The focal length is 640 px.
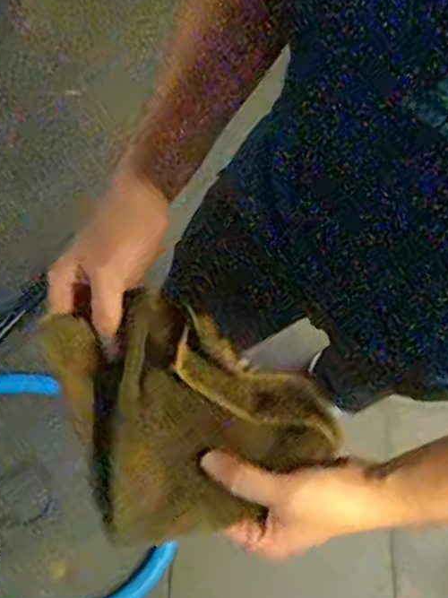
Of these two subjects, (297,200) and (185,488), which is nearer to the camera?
(185,488)

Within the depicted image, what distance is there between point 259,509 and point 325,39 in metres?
0.35

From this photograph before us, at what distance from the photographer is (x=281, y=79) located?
493 millimetres

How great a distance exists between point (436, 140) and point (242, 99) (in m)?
0.15

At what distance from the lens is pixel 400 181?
0.52m

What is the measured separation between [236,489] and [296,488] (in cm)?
4.4

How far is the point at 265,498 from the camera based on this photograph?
47.5cm

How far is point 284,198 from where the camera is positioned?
0.52 metres

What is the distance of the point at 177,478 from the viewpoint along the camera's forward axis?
1.550 feet

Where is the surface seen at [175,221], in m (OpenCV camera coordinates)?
(-0.039, -0.062, 0.510)

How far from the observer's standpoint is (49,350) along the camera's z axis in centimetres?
49.9

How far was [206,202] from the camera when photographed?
51.2 centimetres

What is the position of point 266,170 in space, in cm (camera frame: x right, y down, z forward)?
(3.4, -10.3, 51.7)

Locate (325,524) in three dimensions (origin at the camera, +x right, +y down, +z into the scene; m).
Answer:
(0.074, 0.165, 0.470)

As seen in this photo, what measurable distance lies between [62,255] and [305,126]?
0.705 ft

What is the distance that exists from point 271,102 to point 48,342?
0.25 metres

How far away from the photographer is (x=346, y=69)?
49.4 cm

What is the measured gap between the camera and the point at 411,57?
19.15 inches

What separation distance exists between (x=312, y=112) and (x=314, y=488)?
287mm
